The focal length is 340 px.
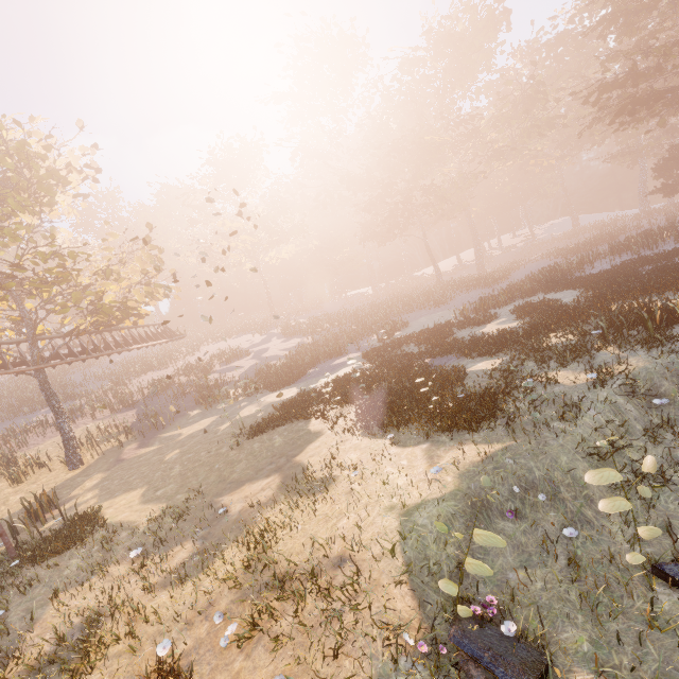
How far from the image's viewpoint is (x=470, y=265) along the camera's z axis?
70438 millimetres

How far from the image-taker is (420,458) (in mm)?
8594

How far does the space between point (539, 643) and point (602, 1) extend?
67.2m

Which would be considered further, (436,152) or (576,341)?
(436,152)

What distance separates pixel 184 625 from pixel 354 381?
40.9 feet

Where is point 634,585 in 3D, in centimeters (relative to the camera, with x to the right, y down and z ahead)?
(440, 365, 505)

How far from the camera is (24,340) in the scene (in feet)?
67.3

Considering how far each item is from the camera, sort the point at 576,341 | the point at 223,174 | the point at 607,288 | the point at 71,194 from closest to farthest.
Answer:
the point at 576,341, the point at 607,288, the point at 71,194, the point at 223,174

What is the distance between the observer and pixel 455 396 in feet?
34.1

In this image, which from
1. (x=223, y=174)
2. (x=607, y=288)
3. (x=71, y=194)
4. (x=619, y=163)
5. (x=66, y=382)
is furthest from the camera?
(x=619, y=163)

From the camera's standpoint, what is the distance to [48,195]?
1989 centimetres

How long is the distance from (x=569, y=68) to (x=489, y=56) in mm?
15055

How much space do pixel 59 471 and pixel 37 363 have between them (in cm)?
670

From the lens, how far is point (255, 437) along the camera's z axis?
50.5 ft

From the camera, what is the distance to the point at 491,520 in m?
6.68

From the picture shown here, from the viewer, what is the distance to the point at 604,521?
6152 millimetres

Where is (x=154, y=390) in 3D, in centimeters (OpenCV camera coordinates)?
(-754, 210, 1383)

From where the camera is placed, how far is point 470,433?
8.88m

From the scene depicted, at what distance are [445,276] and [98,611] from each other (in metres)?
67.1

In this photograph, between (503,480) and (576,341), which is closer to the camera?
(503,480)

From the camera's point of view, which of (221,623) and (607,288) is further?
(607,288)

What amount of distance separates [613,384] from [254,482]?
11126mm

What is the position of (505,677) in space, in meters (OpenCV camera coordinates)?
(2.02, 4.10, 4.12)
